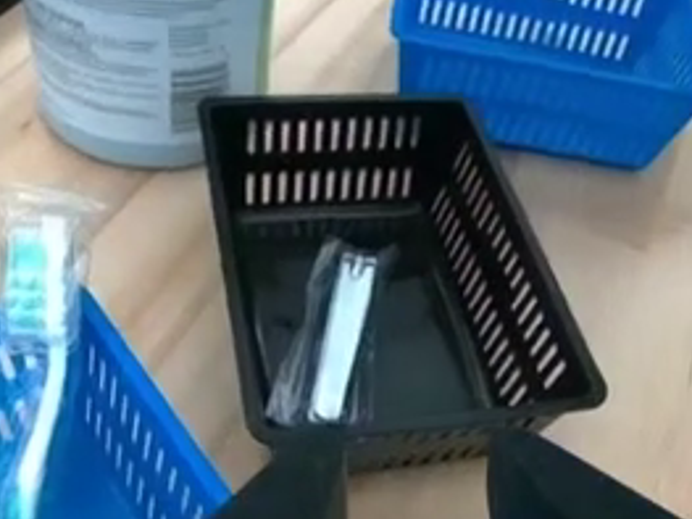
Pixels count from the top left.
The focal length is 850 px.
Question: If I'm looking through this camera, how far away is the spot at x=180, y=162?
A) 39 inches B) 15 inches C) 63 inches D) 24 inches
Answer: B)

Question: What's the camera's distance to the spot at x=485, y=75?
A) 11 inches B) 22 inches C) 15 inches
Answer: C)

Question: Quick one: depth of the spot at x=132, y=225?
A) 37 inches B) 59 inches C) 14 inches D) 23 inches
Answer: C)

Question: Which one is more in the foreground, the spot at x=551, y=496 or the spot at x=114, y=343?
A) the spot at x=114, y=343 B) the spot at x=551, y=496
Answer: B)

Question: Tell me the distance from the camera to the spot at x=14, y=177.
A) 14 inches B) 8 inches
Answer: A)

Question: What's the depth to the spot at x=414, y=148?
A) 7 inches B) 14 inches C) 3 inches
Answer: B)

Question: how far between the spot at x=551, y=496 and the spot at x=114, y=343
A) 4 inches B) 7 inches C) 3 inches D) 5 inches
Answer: B)

